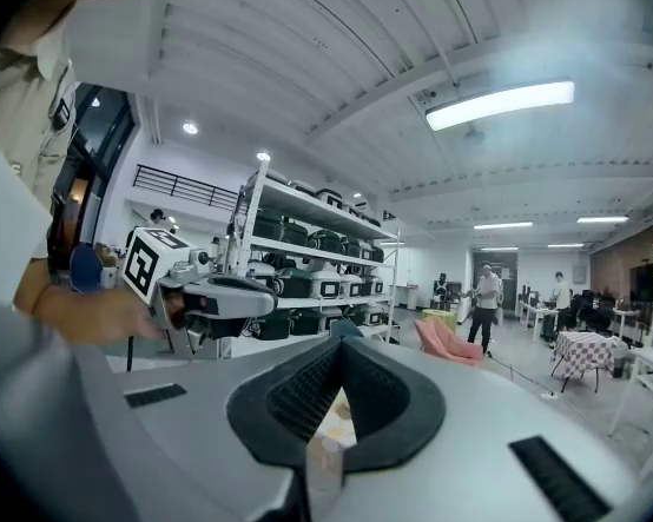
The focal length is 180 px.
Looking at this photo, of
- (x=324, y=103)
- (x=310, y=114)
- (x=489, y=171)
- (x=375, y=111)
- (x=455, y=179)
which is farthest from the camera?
(x=455, y=179)

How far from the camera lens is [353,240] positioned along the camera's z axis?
198.0 centimetres

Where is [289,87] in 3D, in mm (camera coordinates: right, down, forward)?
(-396, -1636, 1252)

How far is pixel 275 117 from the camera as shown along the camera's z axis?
1.660 meters

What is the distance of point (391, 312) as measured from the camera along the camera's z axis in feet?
7.677

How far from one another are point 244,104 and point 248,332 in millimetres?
2327

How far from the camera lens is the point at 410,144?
1.773 metres

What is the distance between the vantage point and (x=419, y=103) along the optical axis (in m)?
1.159

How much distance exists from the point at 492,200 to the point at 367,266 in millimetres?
2814

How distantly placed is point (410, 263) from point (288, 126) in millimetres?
5566

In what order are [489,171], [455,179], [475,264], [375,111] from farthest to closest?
1. [475,264]
2. [455,179]
3. [489,171]
4. [375,111]

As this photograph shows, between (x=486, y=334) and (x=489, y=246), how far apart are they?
332.2cm

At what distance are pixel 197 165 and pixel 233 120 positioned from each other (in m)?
5.742

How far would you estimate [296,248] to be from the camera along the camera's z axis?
1.343m

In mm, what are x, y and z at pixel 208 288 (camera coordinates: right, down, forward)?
(-129, 31, 177)

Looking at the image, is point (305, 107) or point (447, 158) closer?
point (305, 107)

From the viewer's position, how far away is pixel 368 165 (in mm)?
2407

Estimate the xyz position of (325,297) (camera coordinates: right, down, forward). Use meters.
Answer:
(-0.007, 0.338, 1.628)

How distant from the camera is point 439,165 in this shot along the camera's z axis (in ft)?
6.655

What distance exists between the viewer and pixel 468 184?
2059 mm

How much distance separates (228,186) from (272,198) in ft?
20.889

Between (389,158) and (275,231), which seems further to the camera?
(389,158)

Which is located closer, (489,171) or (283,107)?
(283,107)
